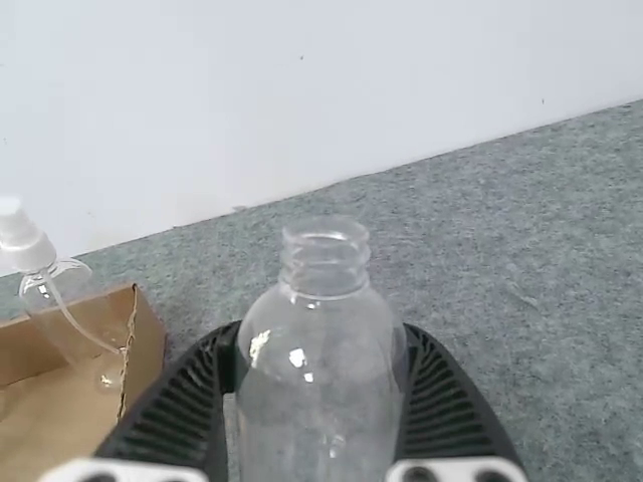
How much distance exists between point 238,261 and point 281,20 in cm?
20.6

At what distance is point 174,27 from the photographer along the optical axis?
36.6 cm

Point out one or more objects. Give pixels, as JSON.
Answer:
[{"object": "open bottle", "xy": [324, 251]}]

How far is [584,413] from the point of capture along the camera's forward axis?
23.7cm

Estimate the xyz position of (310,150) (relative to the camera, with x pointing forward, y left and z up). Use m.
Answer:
(0.446, 0.021, 0.091)

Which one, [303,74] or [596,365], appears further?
[303,74]

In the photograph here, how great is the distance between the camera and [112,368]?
329 mm

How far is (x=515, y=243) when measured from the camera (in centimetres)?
34.4

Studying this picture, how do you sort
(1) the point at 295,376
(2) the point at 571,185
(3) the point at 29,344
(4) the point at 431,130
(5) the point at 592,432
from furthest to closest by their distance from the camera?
(4) the point at 431,130 → (2) the point at 571,185 → (3) the point at 29,344 → (5) the point at 592,432 → (1) the point at 295,376

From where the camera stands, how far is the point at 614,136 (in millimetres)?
430

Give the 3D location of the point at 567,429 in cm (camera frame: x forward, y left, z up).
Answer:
(23.3, -12.0, -9.6)

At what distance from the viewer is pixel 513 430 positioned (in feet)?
0.781

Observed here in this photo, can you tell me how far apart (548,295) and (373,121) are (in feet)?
0.756

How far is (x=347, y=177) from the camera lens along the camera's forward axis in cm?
47.0

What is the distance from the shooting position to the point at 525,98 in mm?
452

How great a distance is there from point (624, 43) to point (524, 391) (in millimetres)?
375

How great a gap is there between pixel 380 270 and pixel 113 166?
26.8cm

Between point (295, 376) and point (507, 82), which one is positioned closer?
point (295, 376)
